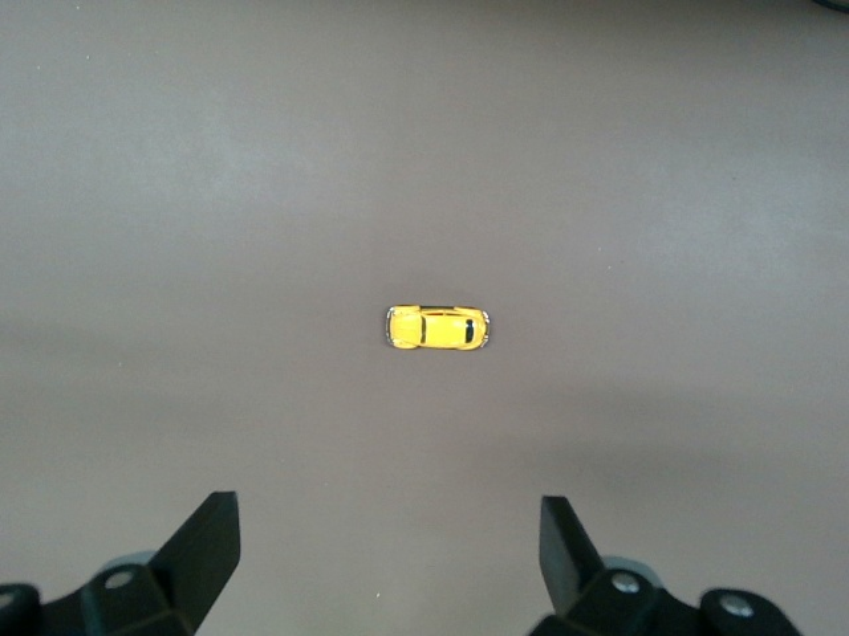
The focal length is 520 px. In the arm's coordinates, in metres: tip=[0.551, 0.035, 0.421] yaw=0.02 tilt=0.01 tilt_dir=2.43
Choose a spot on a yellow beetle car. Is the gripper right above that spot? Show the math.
Yellow beetle car: pixel (414, 325)
Going straight down, the gripper lands at: (418, 336)
Offset right in the picture ≈ -0.004 m
Offset up in the picture ≈ 0.012 m
Picture right, in the arm's axes = (cos(yaw), sin(yaw)) = (cos(0.02), sin(0.02)) = (1.000, 0.020)
Picture up, in the arm's axes = (-sin(yaw), cos(yaw)) = (-0.020, 1.000)
Move = offset right × picture right + offset up × picture up = -0.004 × (1.000, 0.020) + 0.012 × (-0.020, 1.000) = (-0.004, 0.012) m
Target = tip + move = (0.551, 0.035) + (-0.004, 0.012) = (0.547, 0.047) m
Length of the move = √((-0.004)² + 0.012²) = 0.013 m
Lined up (within 0.02 m)? 0.013 < 0.02, so yes
